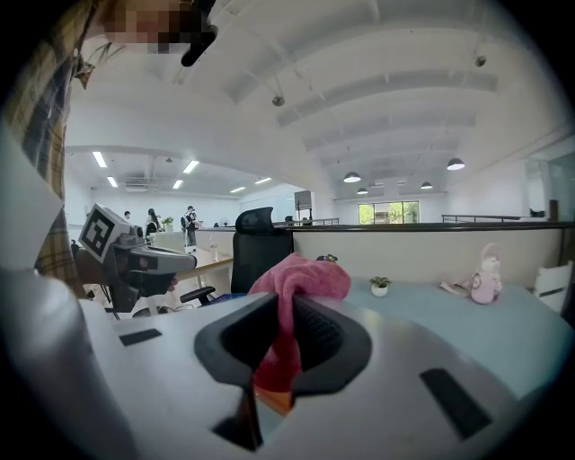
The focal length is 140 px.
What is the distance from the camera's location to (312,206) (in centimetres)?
527.3

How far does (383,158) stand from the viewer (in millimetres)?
3763

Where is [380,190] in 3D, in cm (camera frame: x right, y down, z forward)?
(394.8, -151.8, 502.1)

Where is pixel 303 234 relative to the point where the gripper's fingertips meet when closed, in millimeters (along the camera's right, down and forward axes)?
(95, -8, 675)

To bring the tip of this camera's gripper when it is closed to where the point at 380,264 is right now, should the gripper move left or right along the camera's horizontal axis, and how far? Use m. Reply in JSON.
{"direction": "right", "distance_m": 0.435}

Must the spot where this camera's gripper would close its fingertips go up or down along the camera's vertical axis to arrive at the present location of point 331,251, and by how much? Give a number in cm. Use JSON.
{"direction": "down", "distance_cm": 7.7}

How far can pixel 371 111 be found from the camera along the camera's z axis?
2.351 m

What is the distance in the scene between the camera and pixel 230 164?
240.8cm

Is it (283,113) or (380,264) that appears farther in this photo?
(283,113)

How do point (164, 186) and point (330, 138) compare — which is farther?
point (164, 186)

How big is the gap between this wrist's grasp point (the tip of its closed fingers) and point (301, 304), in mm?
25

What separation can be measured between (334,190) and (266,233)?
19.323 ft

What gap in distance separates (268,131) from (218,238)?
115.49 inches

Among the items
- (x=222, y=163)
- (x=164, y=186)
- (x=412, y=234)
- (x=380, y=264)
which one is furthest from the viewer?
(x=164, y=186)

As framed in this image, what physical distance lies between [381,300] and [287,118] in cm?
387.8

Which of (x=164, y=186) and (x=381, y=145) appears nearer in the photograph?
(x=381, y=145)

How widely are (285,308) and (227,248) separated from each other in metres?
1.293

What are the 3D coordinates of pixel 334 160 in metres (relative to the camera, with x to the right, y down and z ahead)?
(1.683, -2.388, 4.456)

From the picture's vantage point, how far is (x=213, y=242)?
112.8cm

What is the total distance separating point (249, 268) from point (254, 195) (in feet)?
17.572

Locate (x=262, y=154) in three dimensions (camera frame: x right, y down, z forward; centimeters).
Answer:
(-60.2, -172.6, 296.8)

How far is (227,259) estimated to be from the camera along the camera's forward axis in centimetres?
111.3

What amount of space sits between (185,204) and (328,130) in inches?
222.89

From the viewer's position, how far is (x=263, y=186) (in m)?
5.795

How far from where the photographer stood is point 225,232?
1.244 meters

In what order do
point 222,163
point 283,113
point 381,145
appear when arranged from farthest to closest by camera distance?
point 381,145 → point 283,113 → point 222,163

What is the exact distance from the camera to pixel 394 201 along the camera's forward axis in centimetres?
472.8
